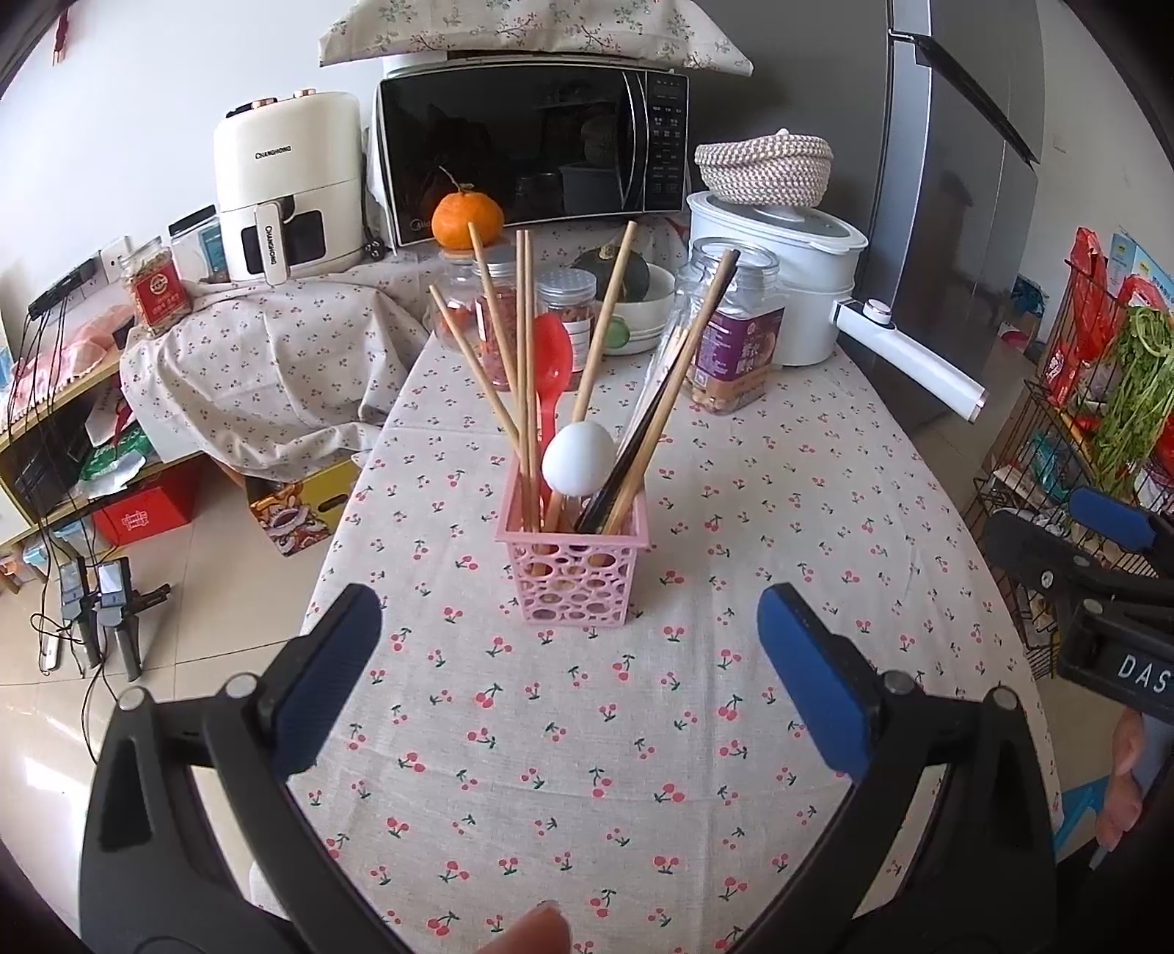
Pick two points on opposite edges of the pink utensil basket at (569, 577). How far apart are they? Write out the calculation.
Actual size ≈ 7.6 cm
Edge pixels: (496, 533), (635, 567)
Apparent size = √((635 - 496)² + (567 - 533)²) = 143 px
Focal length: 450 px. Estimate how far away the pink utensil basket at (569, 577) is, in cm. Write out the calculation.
Distance = focal length × actual size / apparent size = 450 × 7.6 / 143 = 23.9 cm
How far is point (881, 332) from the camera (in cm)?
38.9
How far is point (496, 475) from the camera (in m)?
0.387
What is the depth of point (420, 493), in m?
0.372
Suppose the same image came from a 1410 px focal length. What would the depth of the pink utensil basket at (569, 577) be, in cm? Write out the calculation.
Distance = focal length × actual size / apparent size = 1410 × 7.6 / 143 = 74.9 cm
